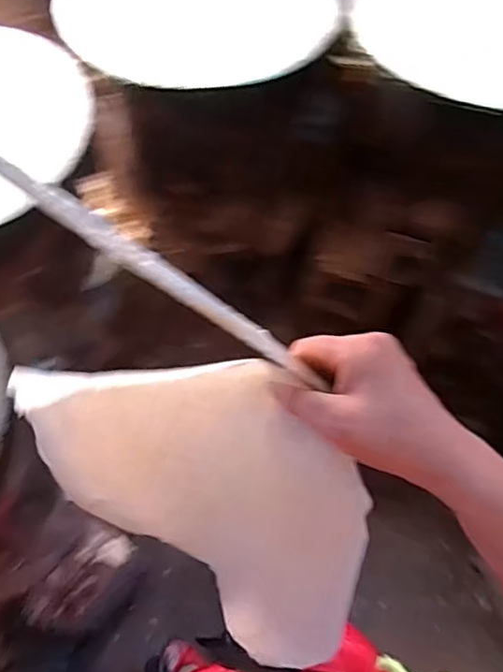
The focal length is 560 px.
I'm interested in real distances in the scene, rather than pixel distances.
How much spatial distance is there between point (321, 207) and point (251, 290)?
0.781 feet

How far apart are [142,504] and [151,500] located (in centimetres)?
1.3

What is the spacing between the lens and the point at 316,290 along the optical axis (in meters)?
1.189

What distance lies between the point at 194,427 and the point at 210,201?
0.603m

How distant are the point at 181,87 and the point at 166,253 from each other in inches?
13.24

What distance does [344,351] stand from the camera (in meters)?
0.321

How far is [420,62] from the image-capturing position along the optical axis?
0.787 metres

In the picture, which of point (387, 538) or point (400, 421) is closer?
point (400, 421)

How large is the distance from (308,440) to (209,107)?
2.164ft

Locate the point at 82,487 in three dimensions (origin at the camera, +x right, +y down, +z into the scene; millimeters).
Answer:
(-162, 145, 510)

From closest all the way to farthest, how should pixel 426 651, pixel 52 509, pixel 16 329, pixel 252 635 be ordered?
pixel 252 635 → pixel 52 509 → pixel 16 329 → pixel 426 651

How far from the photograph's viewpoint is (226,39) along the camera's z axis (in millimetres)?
805

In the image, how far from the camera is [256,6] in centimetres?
83.1

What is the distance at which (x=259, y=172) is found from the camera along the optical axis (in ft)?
3.179

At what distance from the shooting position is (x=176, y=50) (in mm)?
796

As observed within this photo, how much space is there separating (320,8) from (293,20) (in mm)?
43

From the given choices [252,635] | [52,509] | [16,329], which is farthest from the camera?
[16,329]

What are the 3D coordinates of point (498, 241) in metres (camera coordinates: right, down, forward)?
(0.413, -0.155, 0.996)

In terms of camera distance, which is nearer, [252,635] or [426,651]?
[252,635]

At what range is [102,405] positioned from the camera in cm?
45.4

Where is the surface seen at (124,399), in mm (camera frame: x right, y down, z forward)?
(-103, 52, 441)

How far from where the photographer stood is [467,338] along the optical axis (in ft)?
3.618
